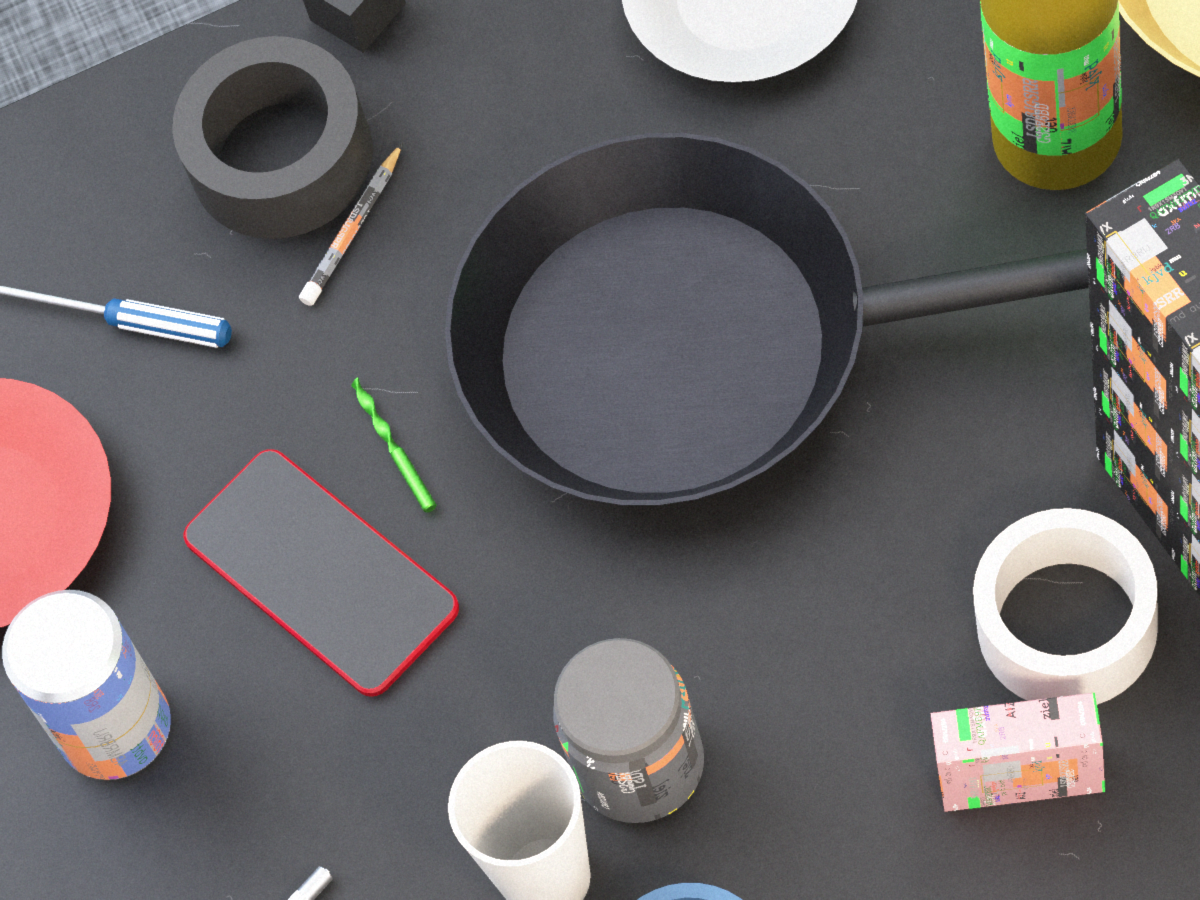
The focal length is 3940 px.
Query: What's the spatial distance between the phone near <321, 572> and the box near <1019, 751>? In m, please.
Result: Somewhere around 0.43 metres.
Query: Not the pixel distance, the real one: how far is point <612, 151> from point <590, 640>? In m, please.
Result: Best guess: 0.30 metres.
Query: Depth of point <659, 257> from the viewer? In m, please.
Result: It's 2.31 metres away.
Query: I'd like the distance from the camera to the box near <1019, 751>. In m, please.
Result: 2.07 metres, roughly.
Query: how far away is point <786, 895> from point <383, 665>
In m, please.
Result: Approximately 0.27 metres.
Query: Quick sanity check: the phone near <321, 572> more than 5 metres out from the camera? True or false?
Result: false
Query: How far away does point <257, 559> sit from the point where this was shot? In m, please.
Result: 2.25 metres from the camera.
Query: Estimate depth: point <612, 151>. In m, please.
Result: Depth: 2.30 metres.
